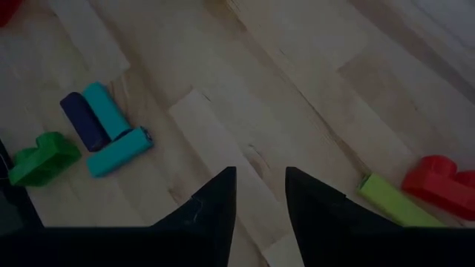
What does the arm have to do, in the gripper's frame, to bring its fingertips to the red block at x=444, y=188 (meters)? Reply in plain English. Along the gripper's own axes, the red block at x=444, y=188 is offset from the fingertips by 0.167 metres right, 0.060 metres down and 0.081 metres forward.
